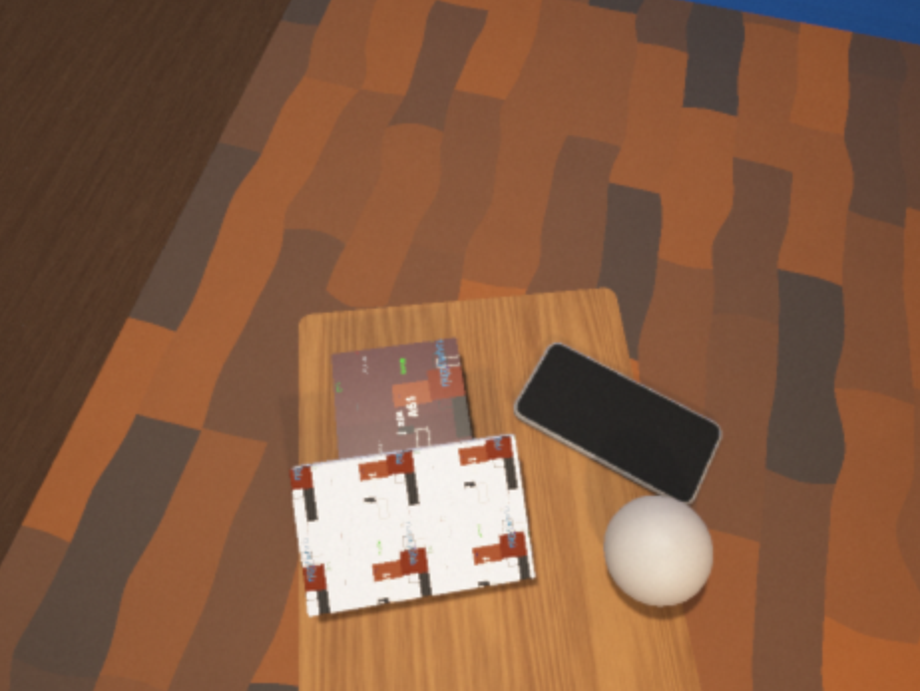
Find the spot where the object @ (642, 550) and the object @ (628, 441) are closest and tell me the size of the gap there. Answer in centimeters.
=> 1.6
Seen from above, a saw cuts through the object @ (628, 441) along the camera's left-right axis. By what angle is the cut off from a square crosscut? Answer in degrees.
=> 56
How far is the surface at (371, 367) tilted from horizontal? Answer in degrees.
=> 0
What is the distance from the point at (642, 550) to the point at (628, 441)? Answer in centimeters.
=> 9.8
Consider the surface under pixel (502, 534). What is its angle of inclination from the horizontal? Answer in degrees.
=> 20
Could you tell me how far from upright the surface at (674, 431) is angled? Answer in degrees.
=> 90
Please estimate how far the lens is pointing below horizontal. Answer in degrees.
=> 65
